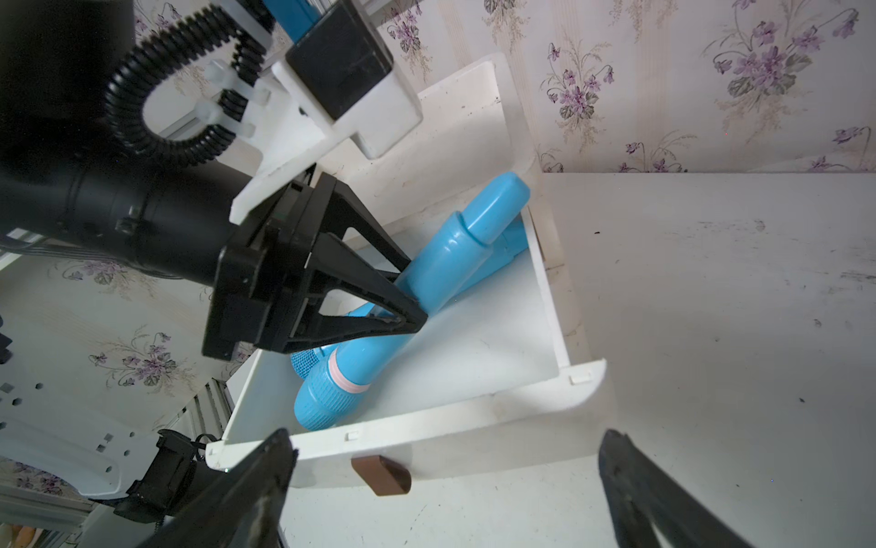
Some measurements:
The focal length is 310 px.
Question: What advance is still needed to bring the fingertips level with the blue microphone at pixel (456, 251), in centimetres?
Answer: 9.0 centimetres

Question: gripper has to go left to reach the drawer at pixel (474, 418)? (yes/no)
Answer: no

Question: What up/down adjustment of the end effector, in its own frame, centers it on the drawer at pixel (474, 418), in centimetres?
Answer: 3.5 centimetres down

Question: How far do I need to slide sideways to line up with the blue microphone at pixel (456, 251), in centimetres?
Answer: 0.7 centimetres to the right

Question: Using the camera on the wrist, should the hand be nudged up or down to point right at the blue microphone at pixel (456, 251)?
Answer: up

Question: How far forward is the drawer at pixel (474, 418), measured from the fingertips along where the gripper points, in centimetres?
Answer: 3.9 centimetres

